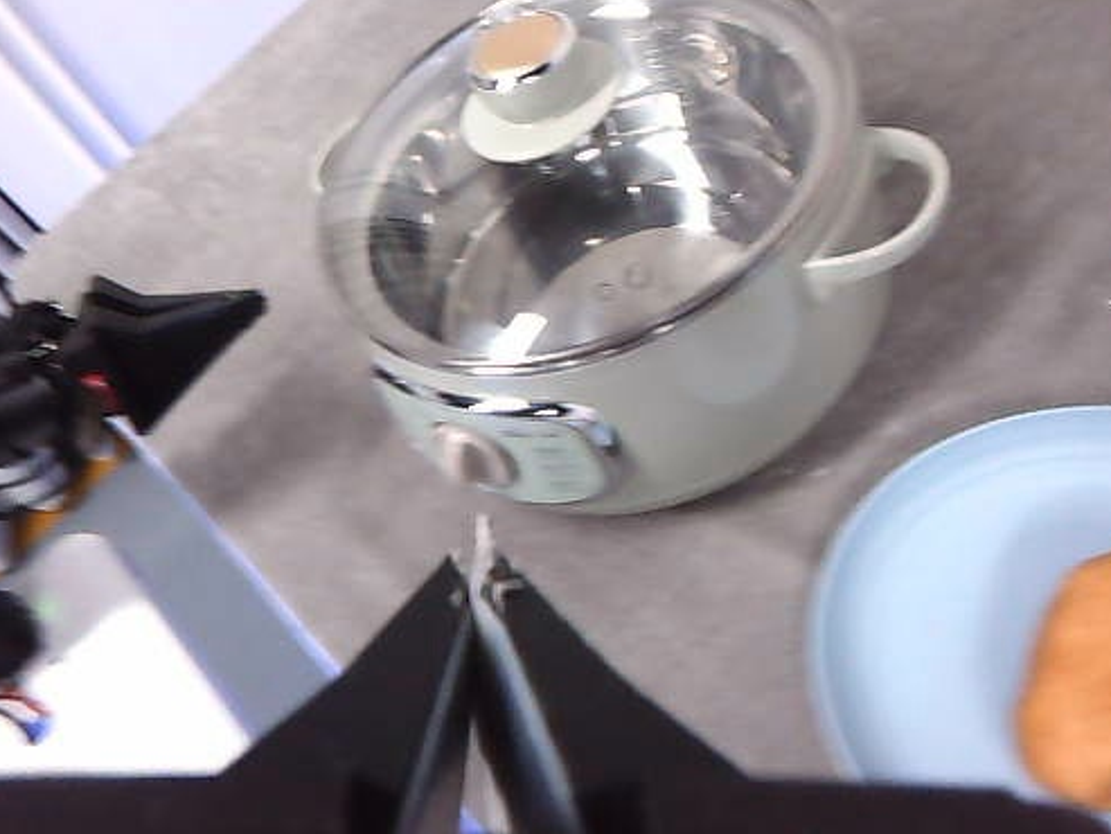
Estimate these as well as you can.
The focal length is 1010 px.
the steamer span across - 24.1 cm
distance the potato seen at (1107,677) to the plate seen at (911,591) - 9.2 cm
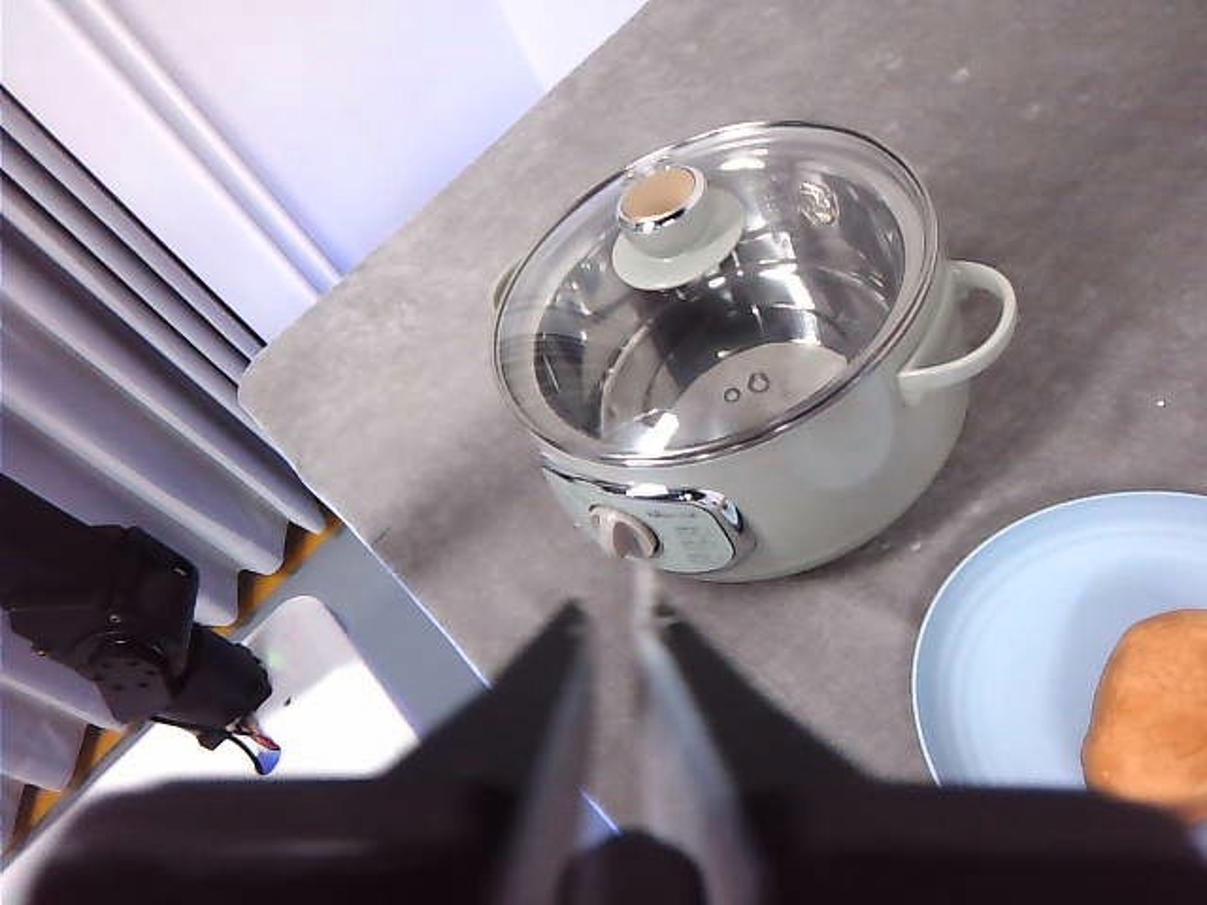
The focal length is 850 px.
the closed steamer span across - 24.3 cm
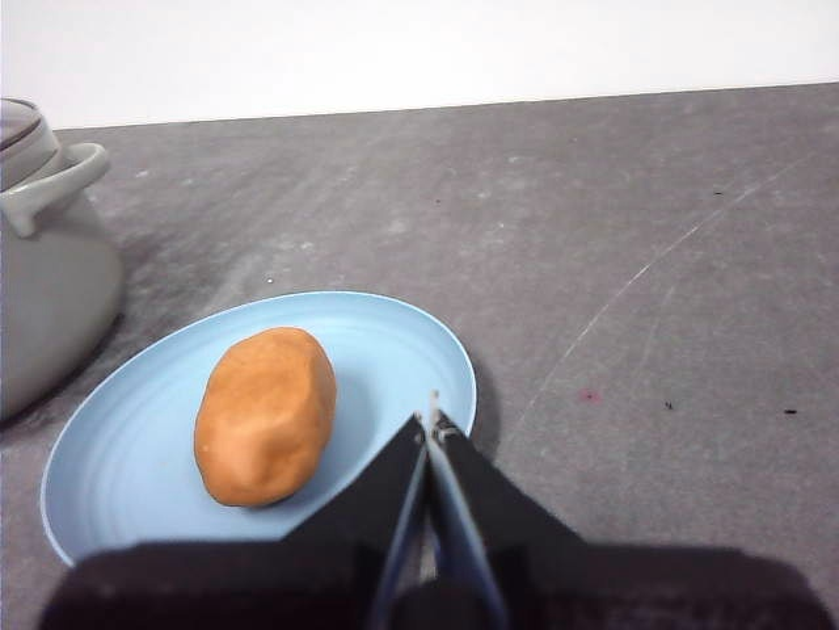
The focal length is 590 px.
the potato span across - 5.6 cm
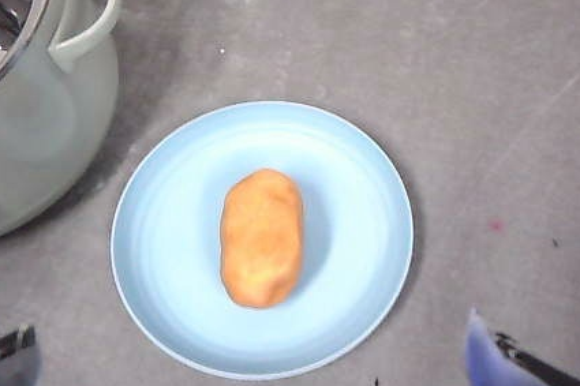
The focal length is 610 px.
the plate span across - 19.9 cm
